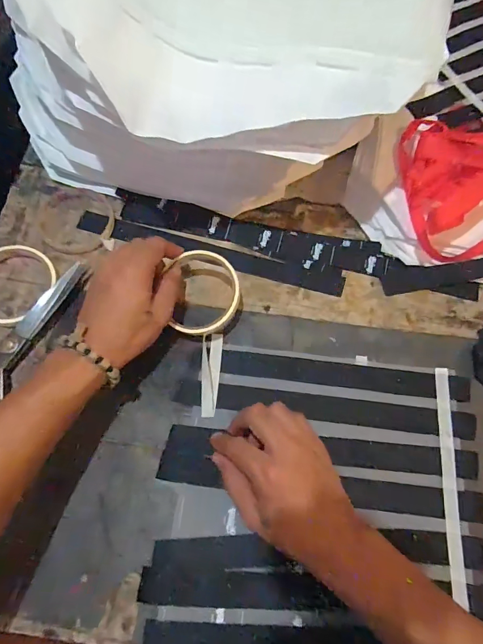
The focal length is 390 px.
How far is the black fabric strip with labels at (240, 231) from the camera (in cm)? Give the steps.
Opposite edges: (124, 209), (397, 266)
Actual size ≈ 32.8 cm
Size in pixels = √((397 - 124)² + (266 - 209)²) = 279 px
Distance from the camera = focal length × actual size / size in pixels = 390 × 32.8 / 279 = 45.8 cm
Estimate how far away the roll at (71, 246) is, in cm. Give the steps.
Opposite edges: (39, 218), (116, 218)
Actual size ≈ 8.9 cm
Size in pixels = 116 - 39 = 77 px
Distance from the camera = focal length × actual size / size in pixels = 390 × 8.9 / 77 = 45.1 cm
